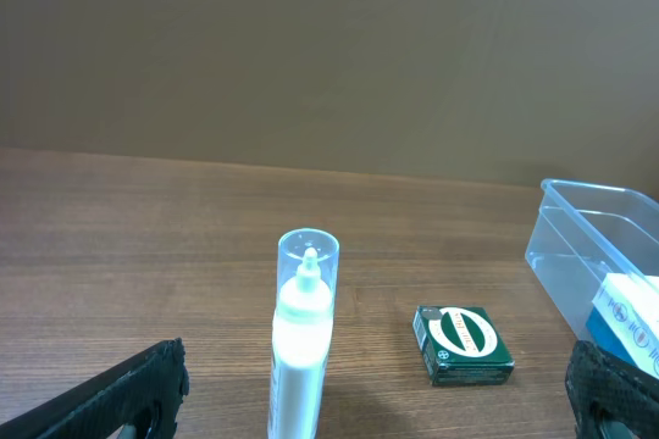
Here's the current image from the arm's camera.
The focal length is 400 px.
(1) Exercise: find the lateral displacement from the fingertips to the bottle seen at (295, 339).
1. 3.7 centimetres to the right
2. 3.7 centimetres to the left
Solution: 2.
(2) To center the gripper on the green box seen at (466, 355), go left or right?
1. right
2. left
Solution: 1.
(3) If I'm looking through this camera, how far away is the green box seen at (466, 355)?
1. 43.0 centimetres
2. 21.1 centimetres
3. 30.1 centimetres
Solution: 3.
(4) Compute the distance along the gripper's forward axis from the finger tips to the bottle seen at (295, 339).
1. 0.9 centimetres
2. 1.7 centimetres
3. 3.4 centimetres
4. 6.7 centimetres
Solution: 4.
